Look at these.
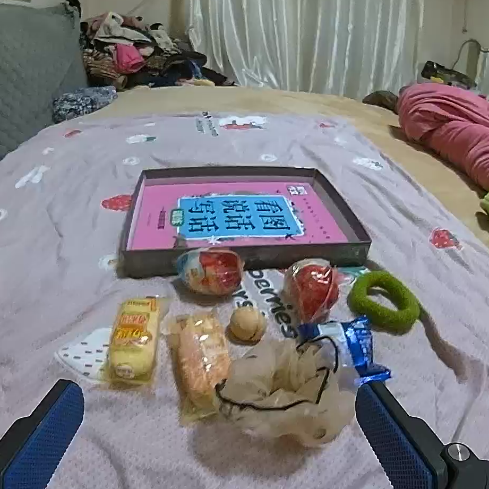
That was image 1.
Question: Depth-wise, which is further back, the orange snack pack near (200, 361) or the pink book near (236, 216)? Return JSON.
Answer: {"result": "pink book"}

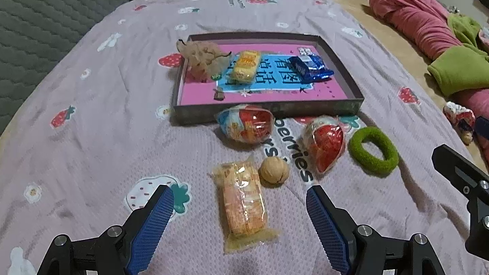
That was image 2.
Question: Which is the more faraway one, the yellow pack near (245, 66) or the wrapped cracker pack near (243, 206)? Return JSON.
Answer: {"result": "yellow pack"}

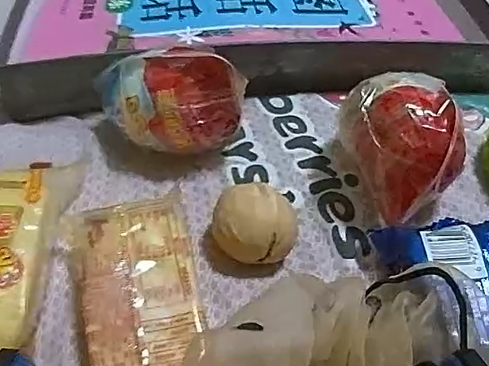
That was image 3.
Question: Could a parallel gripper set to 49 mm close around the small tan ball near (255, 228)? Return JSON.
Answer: {"result": true}

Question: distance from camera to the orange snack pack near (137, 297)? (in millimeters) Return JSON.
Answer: {"result_mm": 159}

